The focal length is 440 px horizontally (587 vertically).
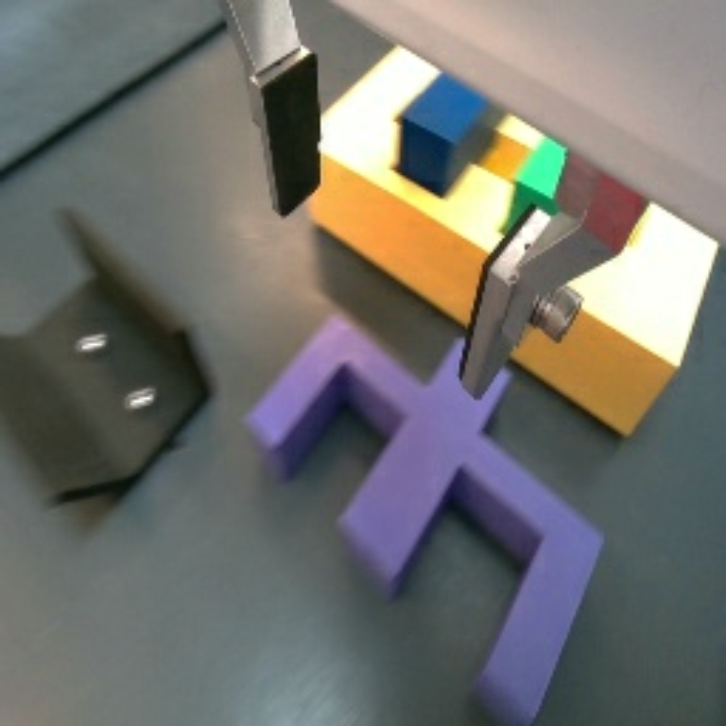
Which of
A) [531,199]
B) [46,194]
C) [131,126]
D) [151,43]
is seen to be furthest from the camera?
[151,43]

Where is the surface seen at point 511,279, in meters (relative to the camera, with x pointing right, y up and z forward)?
(0.039, 0.016, 0.110)

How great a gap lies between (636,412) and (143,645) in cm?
25.8

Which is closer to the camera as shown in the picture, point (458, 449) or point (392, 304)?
point (458, 449)

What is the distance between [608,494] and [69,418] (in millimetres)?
294

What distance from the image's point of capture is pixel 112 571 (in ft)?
0.720

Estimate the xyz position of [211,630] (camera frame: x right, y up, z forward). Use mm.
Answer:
(-67, -94, 206)

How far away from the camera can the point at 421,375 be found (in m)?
0.267

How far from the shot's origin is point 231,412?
259 millimetres

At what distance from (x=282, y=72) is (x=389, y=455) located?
0.427ft

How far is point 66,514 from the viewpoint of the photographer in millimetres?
233

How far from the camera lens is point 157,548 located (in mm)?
224

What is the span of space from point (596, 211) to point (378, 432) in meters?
0.173

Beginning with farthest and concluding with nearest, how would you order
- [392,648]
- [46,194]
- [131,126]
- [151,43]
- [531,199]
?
[151,43] → [131,126] → [46,194] → [531,199] → [392,648]

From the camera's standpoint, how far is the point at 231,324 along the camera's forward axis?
0.290 meters

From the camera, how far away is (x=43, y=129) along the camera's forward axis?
1.236 ft

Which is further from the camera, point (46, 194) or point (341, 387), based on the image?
point (46, 194)

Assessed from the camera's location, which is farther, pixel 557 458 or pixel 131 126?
pixel 131 126

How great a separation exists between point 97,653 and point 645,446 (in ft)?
0.951

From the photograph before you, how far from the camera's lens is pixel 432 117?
0.247 m

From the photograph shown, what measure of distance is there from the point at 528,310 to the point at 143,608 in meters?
0.202

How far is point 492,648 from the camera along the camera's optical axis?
0.611ft

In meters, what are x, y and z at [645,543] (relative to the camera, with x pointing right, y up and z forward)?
(0.145, -0.068, 0.219)
